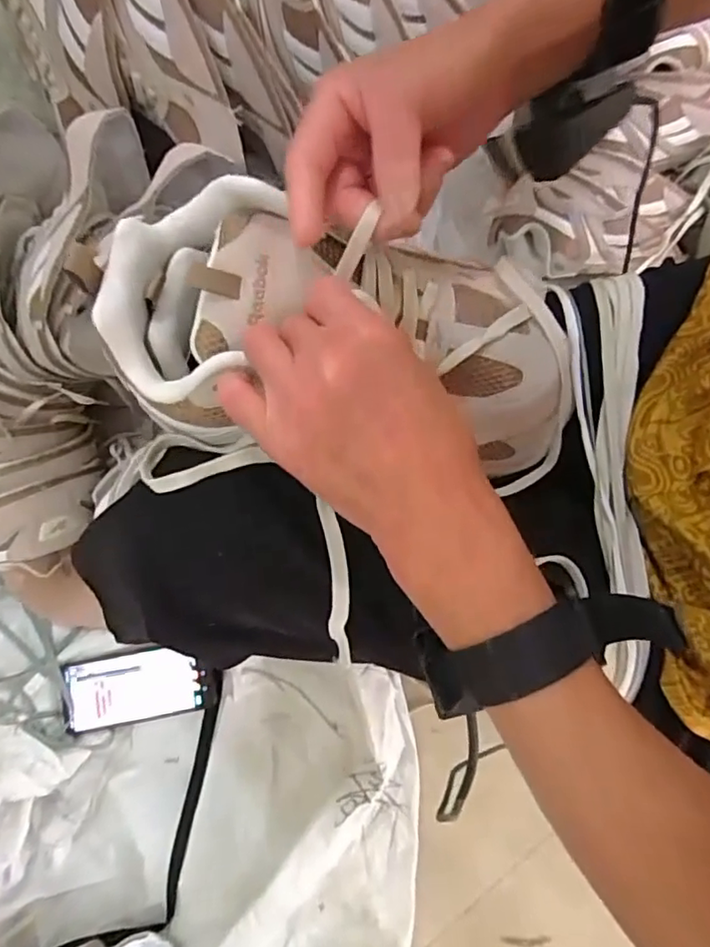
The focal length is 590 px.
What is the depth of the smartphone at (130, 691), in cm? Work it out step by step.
Edge pixels: (64, 709), (219, 678)
Real size across the view: about 17.6 cm
Size in pixels = sqrt((219 - 64)^2 + (709 - 678)^2) = 158 px
Distance from the camera = focal length * real size / size in pixels = 590 * 17.6 / 158 = 65.7 cm
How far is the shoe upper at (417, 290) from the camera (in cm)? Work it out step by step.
Edge pixels: (95, 296), (571, 375)
Real size across the view: about 25.8 cm
Size in pixels = sqrt((571 - 95)^2 + (375 - 296)^2) = 483 px
Distance from the camera = focal length * real size / size in pixels = 590 * 25.8 / 483 = 31.5 cm
